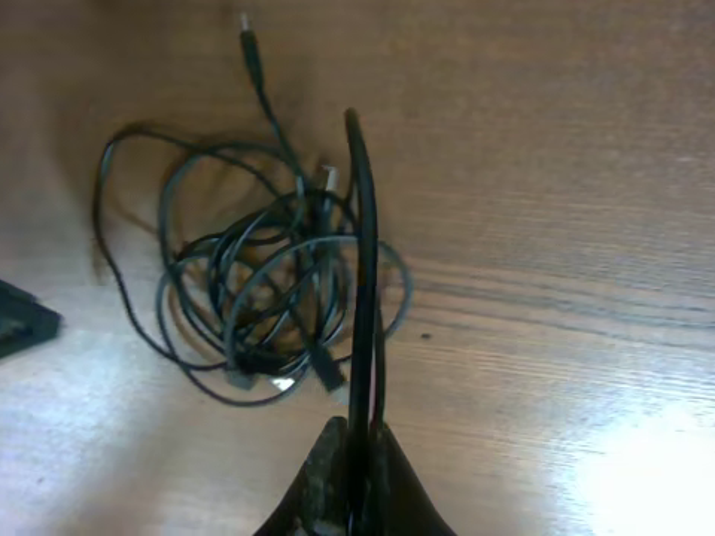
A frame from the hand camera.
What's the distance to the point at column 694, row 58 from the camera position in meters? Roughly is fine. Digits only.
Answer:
0.21
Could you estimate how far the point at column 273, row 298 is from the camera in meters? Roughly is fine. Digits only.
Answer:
0.29
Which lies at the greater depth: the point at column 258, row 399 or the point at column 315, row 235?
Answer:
point at column 258, row 399
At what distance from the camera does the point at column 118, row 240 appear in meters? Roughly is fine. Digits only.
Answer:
0.30
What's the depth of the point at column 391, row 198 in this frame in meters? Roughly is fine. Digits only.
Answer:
0.26
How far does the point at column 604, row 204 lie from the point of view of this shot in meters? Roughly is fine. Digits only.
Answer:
0.24
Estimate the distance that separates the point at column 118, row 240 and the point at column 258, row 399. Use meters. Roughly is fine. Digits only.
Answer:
0.13
